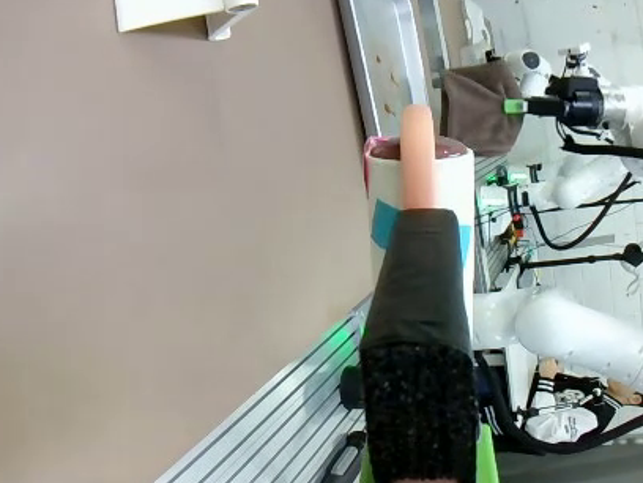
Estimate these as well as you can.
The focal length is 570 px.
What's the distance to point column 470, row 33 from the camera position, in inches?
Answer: Estimated at 89.9 inches.
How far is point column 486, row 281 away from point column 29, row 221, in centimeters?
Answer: approx 196.2 centimeters
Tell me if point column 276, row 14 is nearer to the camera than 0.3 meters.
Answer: no
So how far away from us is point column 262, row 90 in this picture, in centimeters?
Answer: The depth is 59.0 centimeters.
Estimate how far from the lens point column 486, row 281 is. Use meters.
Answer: 2.112 meters or so.
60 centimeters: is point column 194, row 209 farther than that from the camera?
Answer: no
